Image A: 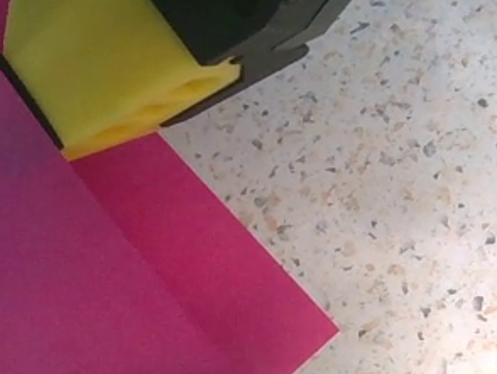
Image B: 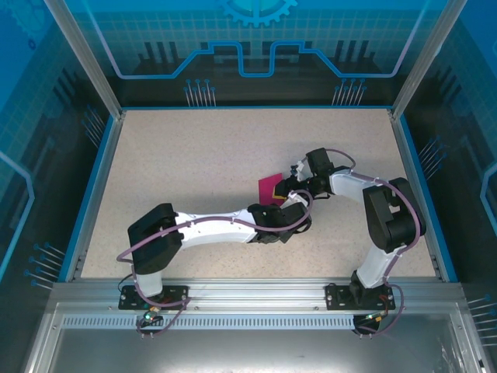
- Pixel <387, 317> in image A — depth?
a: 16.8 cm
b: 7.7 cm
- a
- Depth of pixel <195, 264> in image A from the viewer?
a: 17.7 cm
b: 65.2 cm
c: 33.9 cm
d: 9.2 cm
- a
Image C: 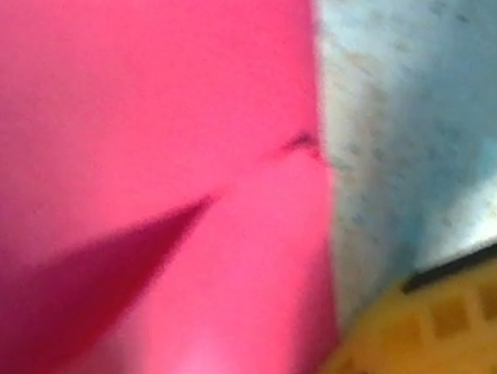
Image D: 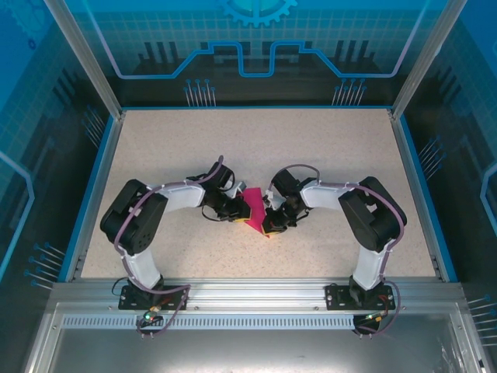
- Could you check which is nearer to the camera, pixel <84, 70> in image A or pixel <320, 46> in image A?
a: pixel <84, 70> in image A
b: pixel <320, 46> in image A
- a
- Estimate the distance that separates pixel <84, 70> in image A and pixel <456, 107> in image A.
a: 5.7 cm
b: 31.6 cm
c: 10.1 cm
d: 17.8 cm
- c
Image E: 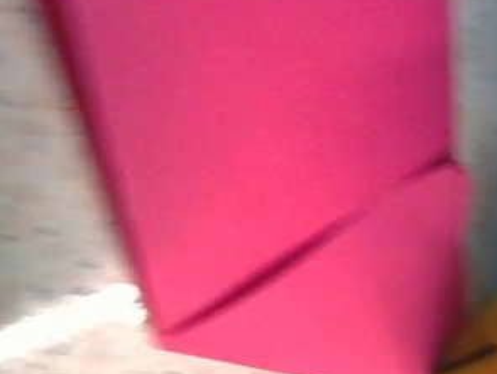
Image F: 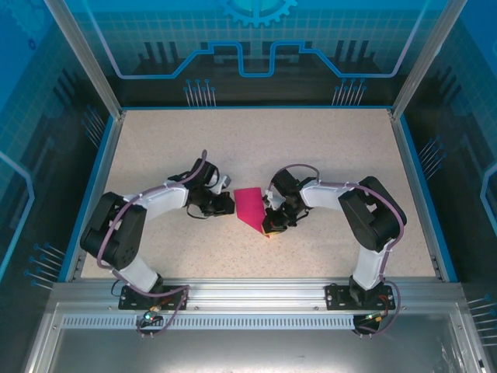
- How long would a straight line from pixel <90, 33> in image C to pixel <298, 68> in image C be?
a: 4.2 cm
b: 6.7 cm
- a
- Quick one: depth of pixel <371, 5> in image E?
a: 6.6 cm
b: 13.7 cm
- b
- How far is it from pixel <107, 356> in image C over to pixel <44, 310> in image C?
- 1.6 cm
